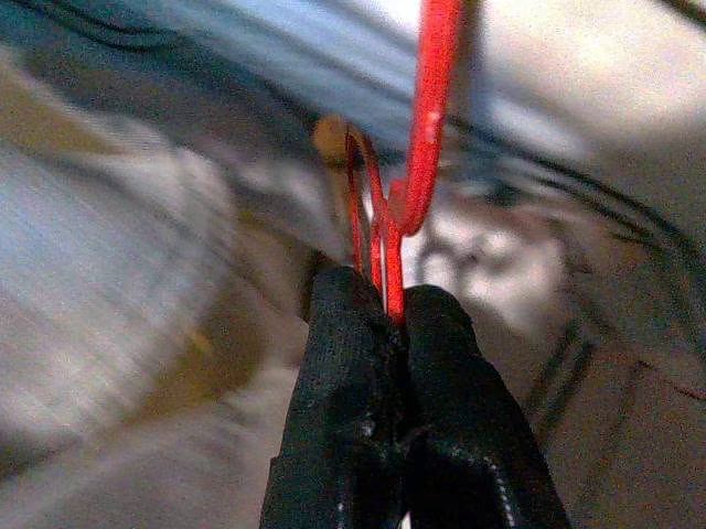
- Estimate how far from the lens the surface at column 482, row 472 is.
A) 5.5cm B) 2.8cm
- A) 5.5cm
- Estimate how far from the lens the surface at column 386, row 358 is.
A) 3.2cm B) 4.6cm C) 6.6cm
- C) 6.6cm
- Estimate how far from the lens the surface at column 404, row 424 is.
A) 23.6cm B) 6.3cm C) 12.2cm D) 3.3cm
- B) 6.3cm
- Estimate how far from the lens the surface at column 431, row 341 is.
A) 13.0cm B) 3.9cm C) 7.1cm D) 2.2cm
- C) 7.1cm
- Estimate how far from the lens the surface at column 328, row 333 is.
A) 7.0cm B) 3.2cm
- A) 7.0cm
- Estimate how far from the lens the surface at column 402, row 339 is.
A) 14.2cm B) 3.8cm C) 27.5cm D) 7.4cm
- D) 7.4cm
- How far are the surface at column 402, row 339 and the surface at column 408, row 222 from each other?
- 2.2cm
